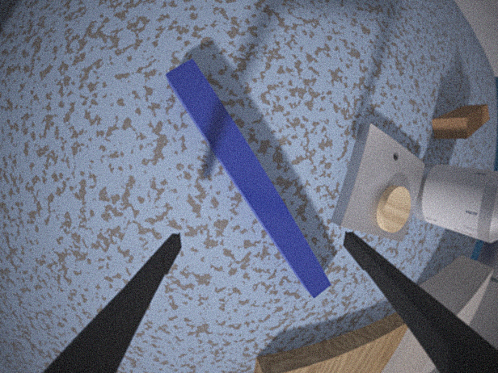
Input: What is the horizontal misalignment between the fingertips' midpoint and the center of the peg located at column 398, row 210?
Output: around 12.7 centimeters
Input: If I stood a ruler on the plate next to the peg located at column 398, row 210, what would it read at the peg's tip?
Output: around 0.8 centimeters
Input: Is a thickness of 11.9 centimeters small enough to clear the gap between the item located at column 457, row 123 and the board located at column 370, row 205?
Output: no
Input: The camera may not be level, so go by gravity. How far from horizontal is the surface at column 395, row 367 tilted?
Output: around 90°
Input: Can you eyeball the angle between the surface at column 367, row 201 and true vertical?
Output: around 90°
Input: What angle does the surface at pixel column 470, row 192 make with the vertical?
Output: around 0°
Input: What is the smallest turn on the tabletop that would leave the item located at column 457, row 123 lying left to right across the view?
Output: around 19°
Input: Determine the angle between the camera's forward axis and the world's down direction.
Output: around 17°
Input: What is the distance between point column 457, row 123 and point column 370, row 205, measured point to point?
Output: around 15.2 centimeters
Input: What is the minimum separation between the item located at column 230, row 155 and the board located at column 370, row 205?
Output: around 2.8 centimeters
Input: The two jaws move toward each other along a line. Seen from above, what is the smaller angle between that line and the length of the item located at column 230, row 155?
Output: around 57°
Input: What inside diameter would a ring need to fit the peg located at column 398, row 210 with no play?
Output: around 4.1 centimeters
